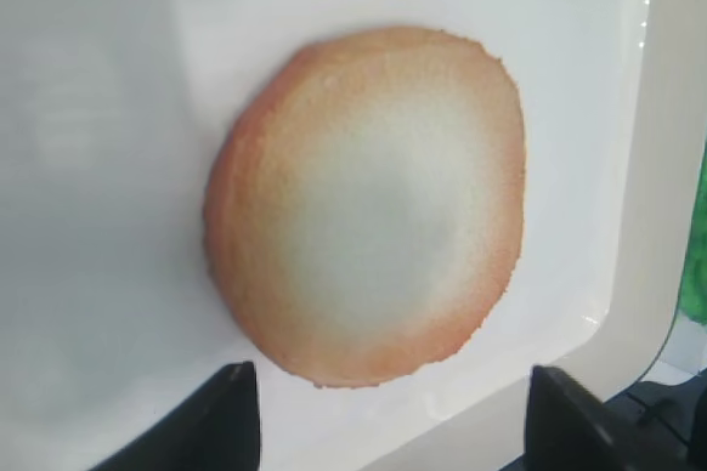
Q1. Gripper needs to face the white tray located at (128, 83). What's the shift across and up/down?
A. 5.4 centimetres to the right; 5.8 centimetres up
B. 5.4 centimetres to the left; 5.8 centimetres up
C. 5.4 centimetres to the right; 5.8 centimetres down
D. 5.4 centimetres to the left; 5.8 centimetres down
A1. B

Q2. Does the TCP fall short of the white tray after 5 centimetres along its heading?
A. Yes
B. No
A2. B

